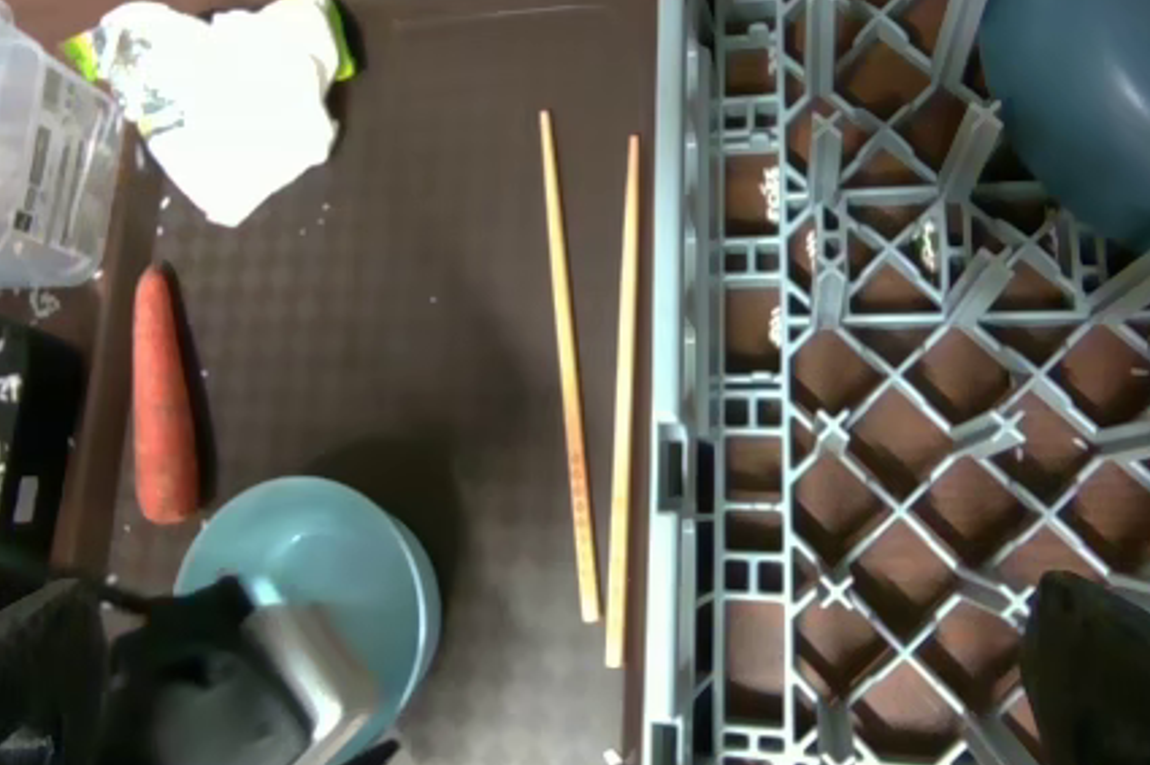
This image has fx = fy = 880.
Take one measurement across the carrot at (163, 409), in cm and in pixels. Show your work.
True span: about 13.6 cm
Edge pixels: (156, 266), (169, 522)
Apparent span = sqrt((169 - 156)^2 + (522 - 266)^2) = 256 px
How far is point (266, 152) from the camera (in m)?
0.45
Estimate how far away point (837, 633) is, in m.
0.35
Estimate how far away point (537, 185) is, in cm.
42.7
